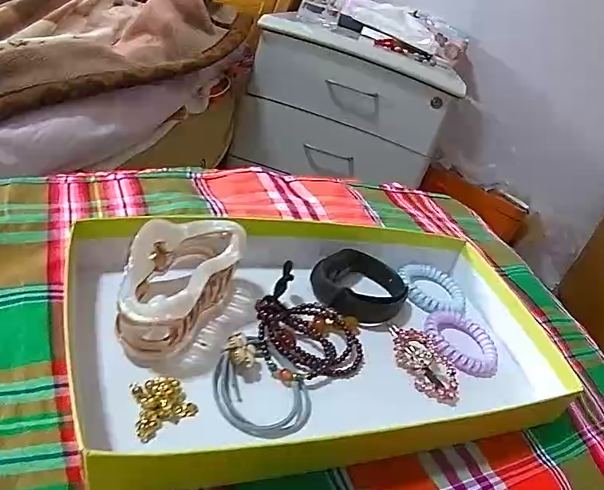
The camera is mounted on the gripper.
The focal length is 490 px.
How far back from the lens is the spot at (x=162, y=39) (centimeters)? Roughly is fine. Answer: 78 centimeters.
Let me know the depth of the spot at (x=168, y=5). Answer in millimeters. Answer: 818 millimeters.
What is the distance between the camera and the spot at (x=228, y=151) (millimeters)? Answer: 1019 millimeters.
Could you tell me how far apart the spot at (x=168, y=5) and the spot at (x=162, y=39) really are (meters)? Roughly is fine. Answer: 0.10 meters.
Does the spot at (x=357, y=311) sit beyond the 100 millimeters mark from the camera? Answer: Yes.
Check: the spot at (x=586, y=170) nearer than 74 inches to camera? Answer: Yes.
